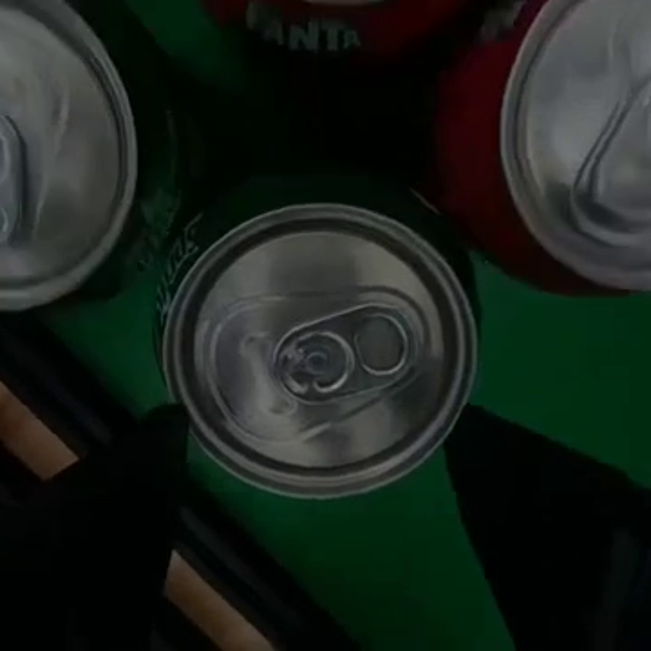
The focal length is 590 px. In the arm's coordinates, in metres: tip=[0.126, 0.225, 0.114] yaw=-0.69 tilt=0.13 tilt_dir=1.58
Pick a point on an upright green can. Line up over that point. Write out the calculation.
Upright green can: pixel (319, 349)
Where the gripper would land: (311, 429)
Error right in the image ≈ 0.001 m
Error up in the image ≈ 0.015 m
Image right, in the arm's axes = (cos(yaw), sin(yaw)) = (cos(-0.69), sin(-0.69)) = (0.771, -0.637)
Image up, in the arm's axes = (-sin(yaw), cos(yaw)) = (0.637, 0.771)
Move = error right * image right + error up * image up = 0.001 * (0.771, -0.637) + 0.015 * (0.637, 0.771) = (0.010, 0.011) m
New position = tip + move = (0.126, 0.225) + (0.010, 0.011) = (0.136, 0.236) m
Distance to move = sqrt(0.010^2 + 0.011^2) = 0.015 m
Lined up before the move (within 0.02 m)? 0.015 < 0.02, so yes
